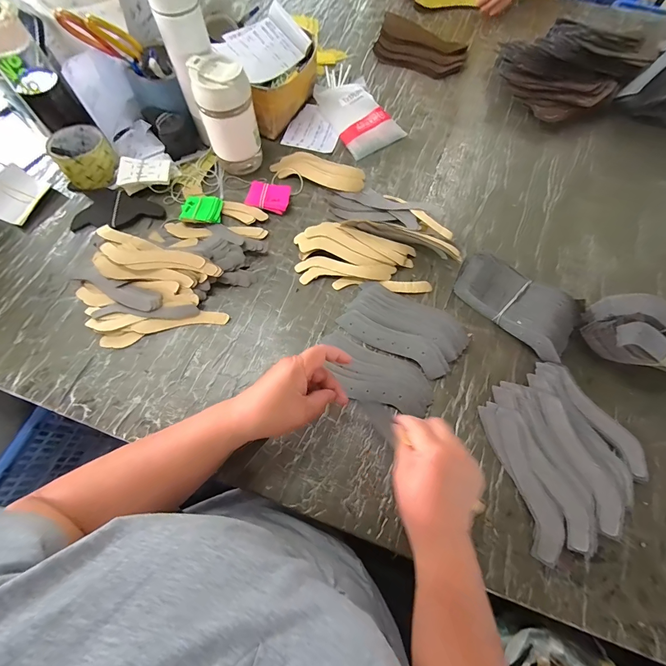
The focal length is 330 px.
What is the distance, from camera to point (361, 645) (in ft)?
0.778

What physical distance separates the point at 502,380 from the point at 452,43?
74.0 centimetres

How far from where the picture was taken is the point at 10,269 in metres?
0.520

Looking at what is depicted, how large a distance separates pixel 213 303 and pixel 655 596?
24.99 inches

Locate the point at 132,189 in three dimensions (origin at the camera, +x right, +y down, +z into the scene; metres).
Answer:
(-0.335, -0.240, 0.559)

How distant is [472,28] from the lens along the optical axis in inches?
29.99

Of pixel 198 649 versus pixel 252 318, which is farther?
pixel 252 318

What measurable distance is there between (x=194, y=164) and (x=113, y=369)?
0.377 m

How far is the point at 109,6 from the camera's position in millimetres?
513

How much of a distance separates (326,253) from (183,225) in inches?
9.43

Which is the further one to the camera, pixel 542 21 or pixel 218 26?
pixel 542 21

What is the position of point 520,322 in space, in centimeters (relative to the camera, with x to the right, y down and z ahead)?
(25.3, -1.4, 45.1)

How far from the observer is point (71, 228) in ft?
1.798

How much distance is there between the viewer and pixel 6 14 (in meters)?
0.433

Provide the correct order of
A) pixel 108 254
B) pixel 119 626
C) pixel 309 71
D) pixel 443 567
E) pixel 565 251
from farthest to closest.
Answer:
pixel 309 71
pixel 565 251
pixel 108 254
pixel 443 567
pixel 119 626

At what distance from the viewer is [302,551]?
0.350 meters

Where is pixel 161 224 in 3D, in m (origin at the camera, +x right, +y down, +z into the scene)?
(-0.282, -0.179, 0.552)

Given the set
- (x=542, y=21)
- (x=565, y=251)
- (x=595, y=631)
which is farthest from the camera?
(x=542, y=21)

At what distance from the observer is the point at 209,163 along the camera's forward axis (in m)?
0.597

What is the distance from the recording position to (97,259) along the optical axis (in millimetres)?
491

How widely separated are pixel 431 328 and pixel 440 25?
77.2 centimetres

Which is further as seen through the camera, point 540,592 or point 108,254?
point 108,254

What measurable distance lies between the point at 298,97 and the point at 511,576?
0.789 metres
